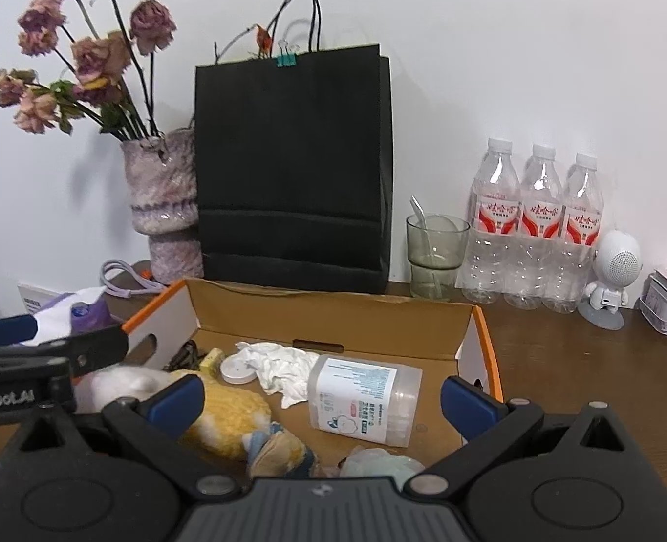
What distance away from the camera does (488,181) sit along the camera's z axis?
1.413 ft

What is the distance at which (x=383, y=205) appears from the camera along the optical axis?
0.416m

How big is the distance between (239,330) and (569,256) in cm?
44.6

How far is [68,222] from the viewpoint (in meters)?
0.735

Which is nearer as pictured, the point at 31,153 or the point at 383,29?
the point at 383,29

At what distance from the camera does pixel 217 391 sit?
0.249 meters

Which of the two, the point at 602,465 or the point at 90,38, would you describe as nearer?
the point at 602,465

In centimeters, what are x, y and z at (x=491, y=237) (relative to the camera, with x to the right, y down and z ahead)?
(20.7, -4.6, 44.6)

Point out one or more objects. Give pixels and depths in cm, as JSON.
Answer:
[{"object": "cardboard box", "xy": [337, 316], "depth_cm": 38.0}, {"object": "wooden table", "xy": [591, 380], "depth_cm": 32.5}]

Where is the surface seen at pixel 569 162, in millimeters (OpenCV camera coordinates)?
(333, -158, 421)

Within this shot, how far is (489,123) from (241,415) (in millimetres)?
460

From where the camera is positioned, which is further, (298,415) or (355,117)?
(355,117)

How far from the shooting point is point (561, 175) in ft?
1.406

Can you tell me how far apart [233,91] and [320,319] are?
304mm

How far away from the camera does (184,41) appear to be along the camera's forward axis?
1.593 ft

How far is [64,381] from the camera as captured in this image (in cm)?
10.7

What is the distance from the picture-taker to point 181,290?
0.398 m

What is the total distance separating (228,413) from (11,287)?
4.466 feet
